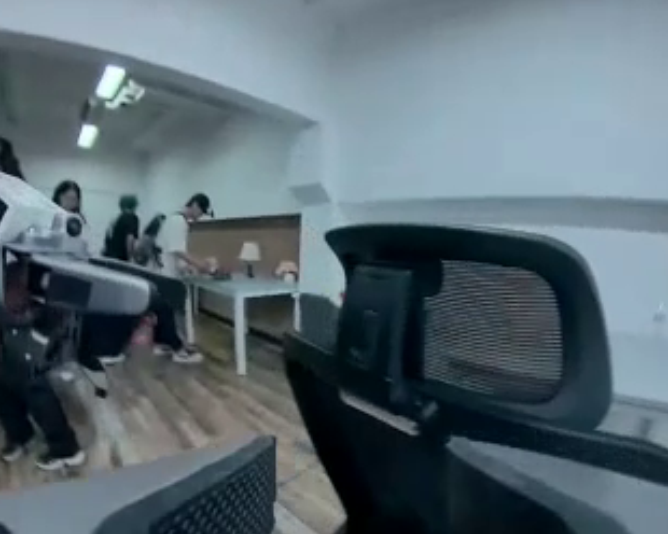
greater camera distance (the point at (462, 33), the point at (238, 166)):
point at (238, 166)
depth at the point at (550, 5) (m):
1.37
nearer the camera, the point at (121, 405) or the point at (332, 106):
point at (121, 405)
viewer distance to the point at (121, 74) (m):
2.83
